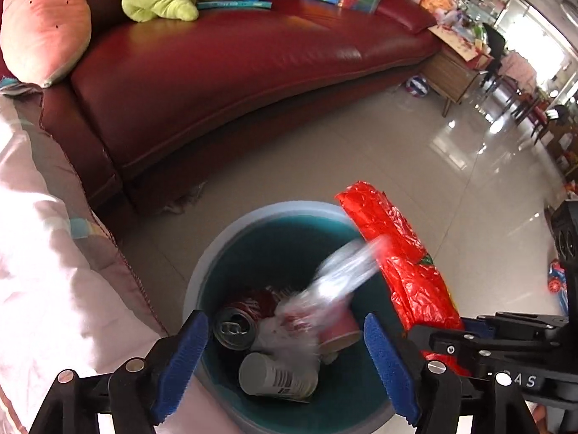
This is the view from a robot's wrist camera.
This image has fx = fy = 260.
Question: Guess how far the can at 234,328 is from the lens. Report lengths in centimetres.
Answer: 27.7cm

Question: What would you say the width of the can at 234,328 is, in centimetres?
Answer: 4.2cm

